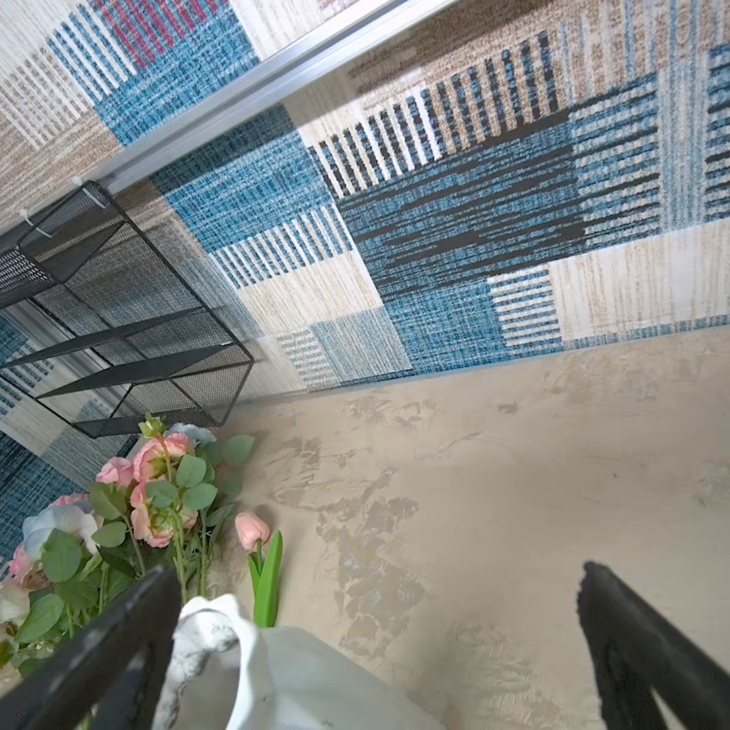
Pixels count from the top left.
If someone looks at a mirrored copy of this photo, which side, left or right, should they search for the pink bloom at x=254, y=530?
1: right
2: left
1
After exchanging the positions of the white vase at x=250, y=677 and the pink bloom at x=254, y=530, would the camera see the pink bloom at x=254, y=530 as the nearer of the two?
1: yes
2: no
1
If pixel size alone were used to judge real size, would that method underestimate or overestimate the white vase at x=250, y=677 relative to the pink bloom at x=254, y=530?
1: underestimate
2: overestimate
2
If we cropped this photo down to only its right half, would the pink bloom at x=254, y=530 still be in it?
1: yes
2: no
2
